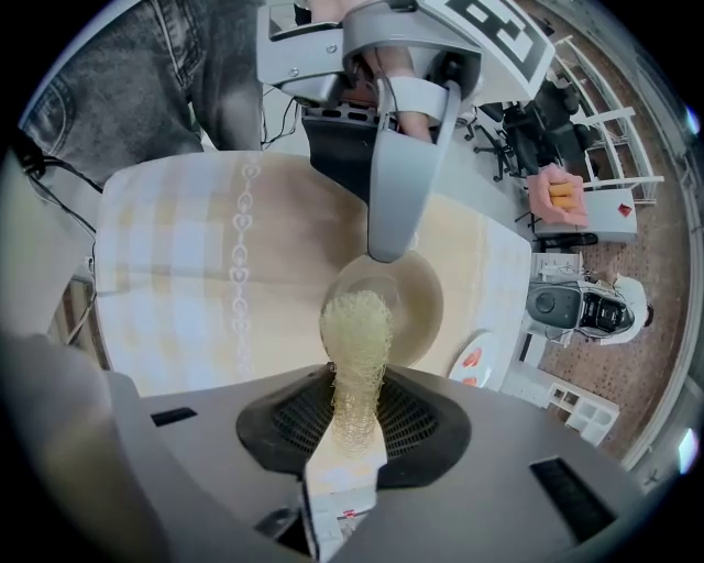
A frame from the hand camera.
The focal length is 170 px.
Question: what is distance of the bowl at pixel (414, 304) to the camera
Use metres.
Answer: 0.166 metres

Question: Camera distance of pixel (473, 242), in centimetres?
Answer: 21.8 centimetres

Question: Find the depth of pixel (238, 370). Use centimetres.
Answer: 14.8 centimetres

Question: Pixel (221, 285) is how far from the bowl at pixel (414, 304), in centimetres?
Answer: 19.5 centimetres

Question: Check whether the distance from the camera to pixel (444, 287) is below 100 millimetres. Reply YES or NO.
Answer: NO

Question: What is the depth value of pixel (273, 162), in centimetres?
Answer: 13.5 centimetres

